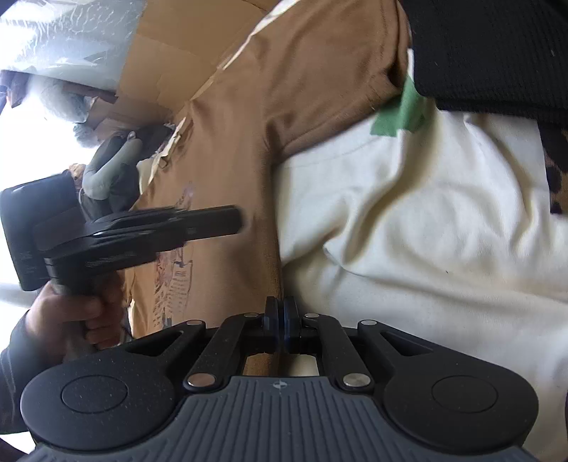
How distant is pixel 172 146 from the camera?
529mm

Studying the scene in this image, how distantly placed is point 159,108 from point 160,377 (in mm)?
872

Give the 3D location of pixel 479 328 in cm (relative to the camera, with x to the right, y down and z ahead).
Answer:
(8.4, 3.6, 8.5)

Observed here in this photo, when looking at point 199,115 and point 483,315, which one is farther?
point 199,115

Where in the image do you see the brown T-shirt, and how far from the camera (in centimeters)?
(320, 89), 18.2 centimeters

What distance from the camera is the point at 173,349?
6.8cm

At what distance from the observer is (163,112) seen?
28.57 inches

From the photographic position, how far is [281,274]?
185 millimetres

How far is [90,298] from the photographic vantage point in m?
0.182

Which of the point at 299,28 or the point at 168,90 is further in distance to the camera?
the point at 168,90

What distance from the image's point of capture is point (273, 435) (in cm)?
4.2

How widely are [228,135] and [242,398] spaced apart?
0.979 feet

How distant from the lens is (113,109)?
657 mm

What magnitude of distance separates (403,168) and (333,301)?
0.087m

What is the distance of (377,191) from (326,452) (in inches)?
4.70

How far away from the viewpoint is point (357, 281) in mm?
144

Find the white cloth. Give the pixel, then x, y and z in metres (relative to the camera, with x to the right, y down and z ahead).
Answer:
(426, 213), at (0.067, -0.014, 0.109)

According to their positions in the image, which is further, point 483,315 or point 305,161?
point 305,161

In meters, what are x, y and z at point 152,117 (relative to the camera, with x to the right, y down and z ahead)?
(-0.437, -0.423, 0.740)
